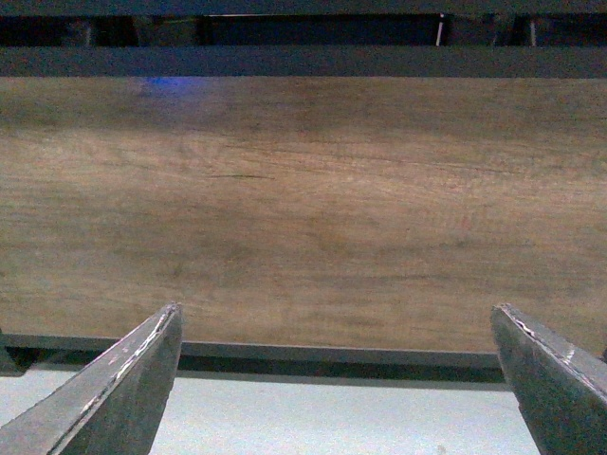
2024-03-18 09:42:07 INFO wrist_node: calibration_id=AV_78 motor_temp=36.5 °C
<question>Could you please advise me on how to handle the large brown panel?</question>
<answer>Please touch it gently and avoid dragging the gripper tips across it, so that its surface isn't scratched.</answer>
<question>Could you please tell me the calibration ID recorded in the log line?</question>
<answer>The calibration ID recorded in the log line is AV_78.</answer>
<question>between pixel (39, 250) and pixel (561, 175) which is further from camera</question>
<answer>Pixel (39, 250)</answer>
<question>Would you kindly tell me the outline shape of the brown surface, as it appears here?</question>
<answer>It appears roughly rectangular, with straight top and bottom edges.</answer>
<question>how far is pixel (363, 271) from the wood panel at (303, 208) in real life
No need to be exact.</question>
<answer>0.12 meters</answer>
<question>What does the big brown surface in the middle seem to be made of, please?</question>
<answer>It seems to be made of wood, or of a material with a wood-grain finish.</answer>
